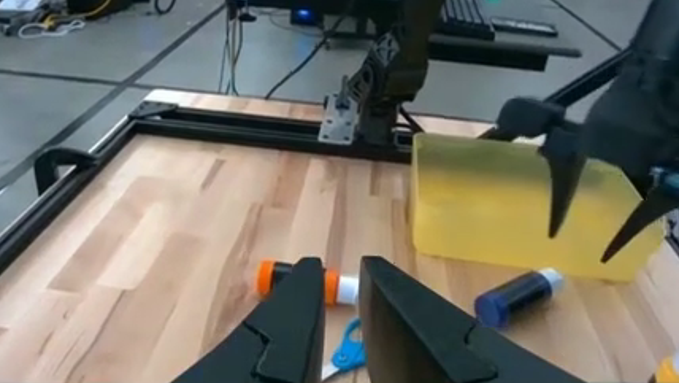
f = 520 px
The distance between the lens and the surface at [281, 255] is 56.0 centimetres.
The distance between the lens and the surface at [176, 24] is 417.1 centimetres.
The distance between the lens and the surface at [194, 59] is 353.5 centimetres.
